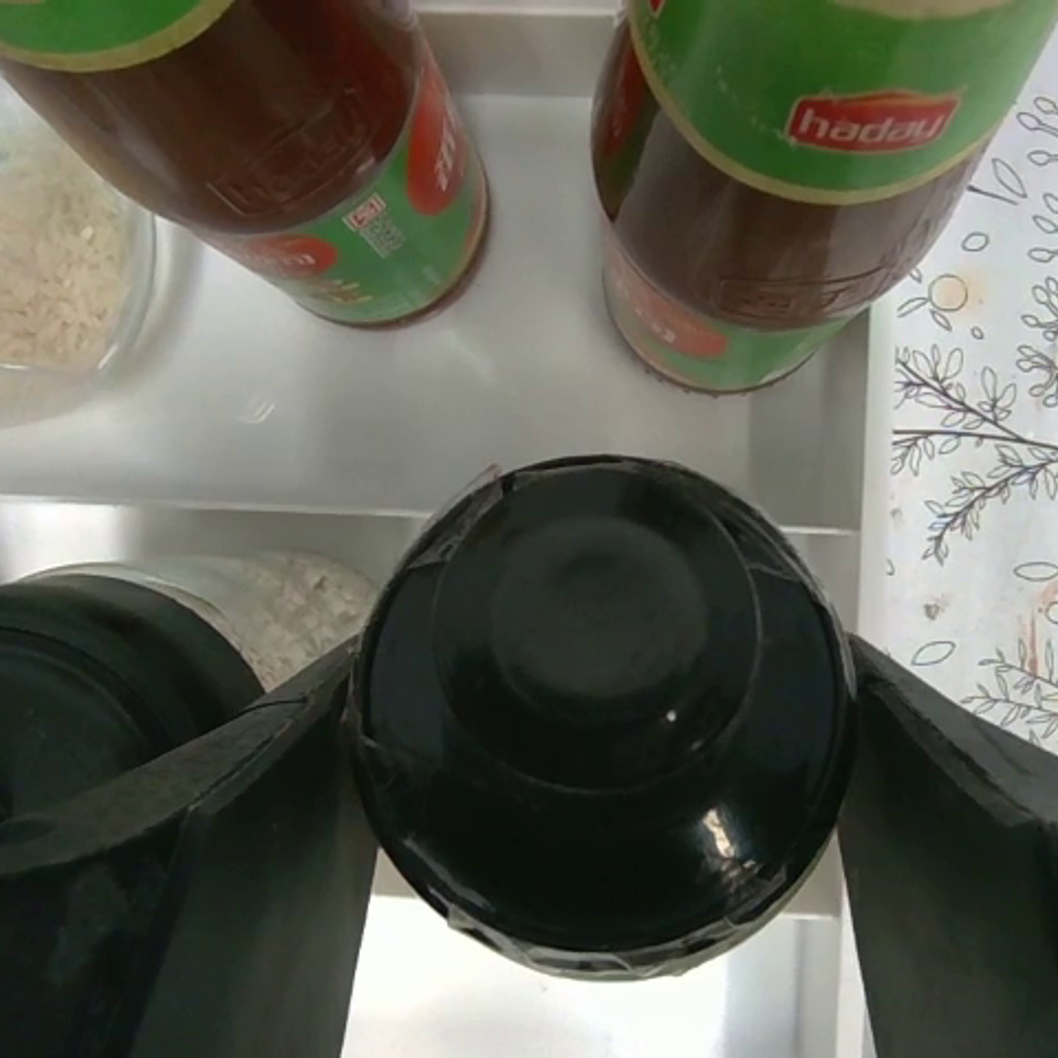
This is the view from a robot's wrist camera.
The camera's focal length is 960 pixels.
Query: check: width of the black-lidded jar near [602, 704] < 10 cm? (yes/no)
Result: yes
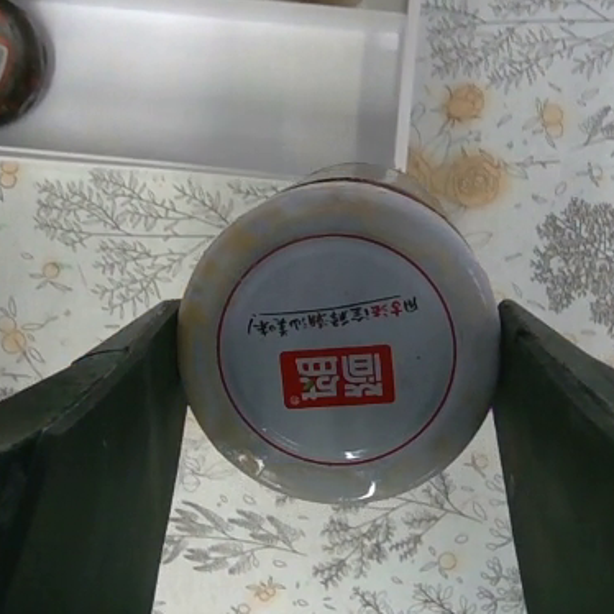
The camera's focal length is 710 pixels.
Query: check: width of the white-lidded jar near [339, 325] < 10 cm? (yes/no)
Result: yes
